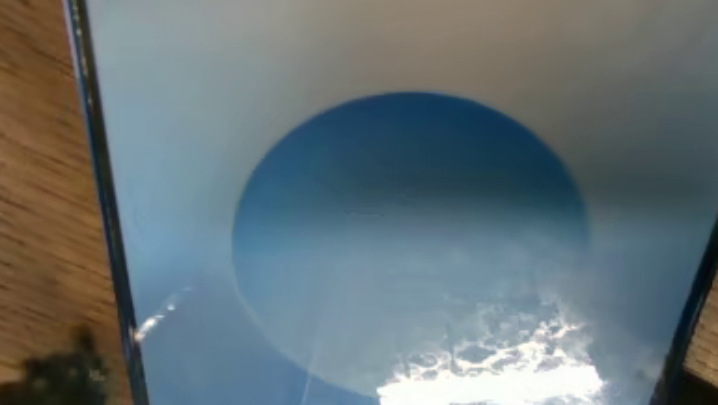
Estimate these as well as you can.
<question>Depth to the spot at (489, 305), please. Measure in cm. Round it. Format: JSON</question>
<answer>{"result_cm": 8}</answer>
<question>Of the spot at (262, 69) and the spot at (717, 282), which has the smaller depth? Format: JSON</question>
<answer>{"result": "spot at (262, 69)"}</answer>
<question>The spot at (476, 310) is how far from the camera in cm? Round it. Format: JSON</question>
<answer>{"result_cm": 8}</answer>
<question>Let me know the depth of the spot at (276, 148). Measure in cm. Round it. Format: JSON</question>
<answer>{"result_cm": 7}</answer>
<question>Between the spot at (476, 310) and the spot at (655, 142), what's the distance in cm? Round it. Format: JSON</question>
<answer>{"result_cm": 3}</answer>
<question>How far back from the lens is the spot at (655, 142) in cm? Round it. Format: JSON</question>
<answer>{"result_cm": 7}</answer>
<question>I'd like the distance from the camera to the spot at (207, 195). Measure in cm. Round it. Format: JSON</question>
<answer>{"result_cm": 7}</answer>
